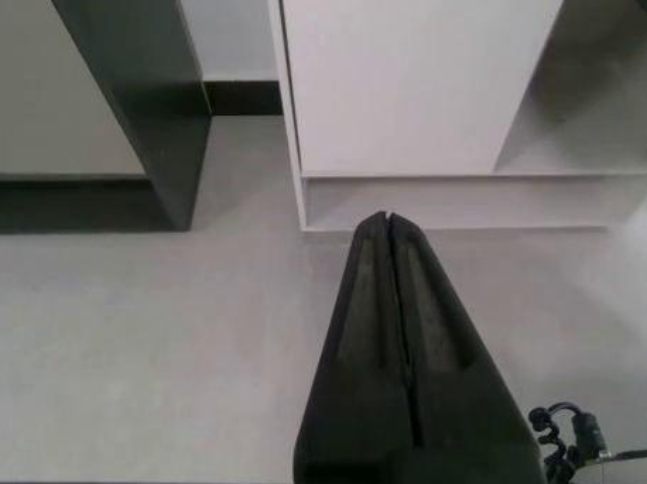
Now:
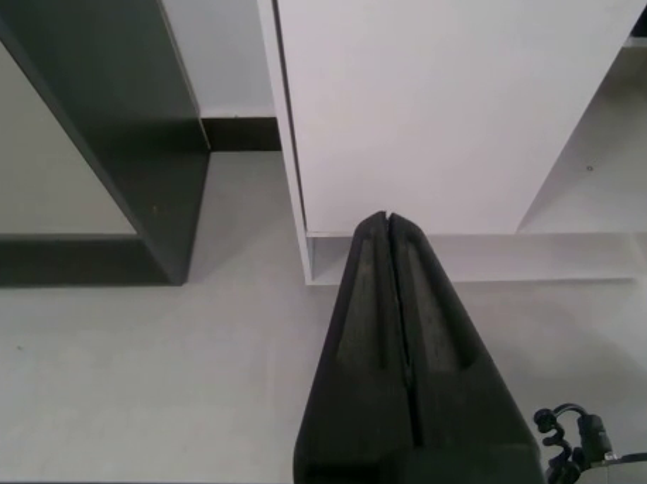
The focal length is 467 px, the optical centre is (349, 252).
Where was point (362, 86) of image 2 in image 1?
[349, 19]
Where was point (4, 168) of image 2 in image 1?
[30, 103]
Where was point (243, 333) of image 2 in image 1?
[244, 274]
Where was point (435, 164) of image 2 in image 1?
[416, 99]
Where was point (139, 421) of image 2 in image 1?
[147, 350]
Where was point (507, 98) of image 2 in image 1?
[476, 31]
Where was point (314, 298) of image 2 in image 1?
[308, 246]
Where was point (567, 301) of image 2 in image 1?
[544, 246]
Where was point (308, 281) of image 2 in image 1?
[303, 227]
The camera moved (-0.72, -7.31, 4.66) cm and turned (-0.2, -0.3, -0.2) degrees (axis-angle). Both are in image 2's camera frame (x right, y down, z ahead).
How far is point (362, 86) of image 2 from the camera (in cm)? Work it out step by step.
In image 1: (349, 19)
Lens distortion: small
Without the rotation = (349, 19) rotated by (0.2, 0.3, 0.2) degrees = (352, 17)
Disparity in y = 17 − 86 = -69 px
Pixels from centre = 17 − 252 = -235 px
Depth = (focal length × move down − pixels from centre × move ahead) ÷ disparity = (467 × (-7.31) − (-235) × 4.66) ÷ (-69) = (-3413.77 − (-1095.1)) ÷ (-69) = -2318.67 ÷ (-69) = 33.6 cm
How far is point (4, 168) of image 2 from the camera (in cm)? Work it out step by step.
In image 1: (30, 103)
Lens distortion: small
Without the rotation = (30, 103) rotated by (0.2, 0.3, 0.2) degrees = (34, 101)
Disparity in y = 101 − 168 = -67 px
Pixels from centre = 101 − 252 = -151 px
Depth = (focal length × move down − pixels from centre × move ahead) ÷ disparity = (467 × (-7.31) − (-151) × 4.66) ÷ (-67) = (-3413.77 − (-703.66)) ÷ (-67) = -2710.11 ÷ (-67) = 40.4 cm
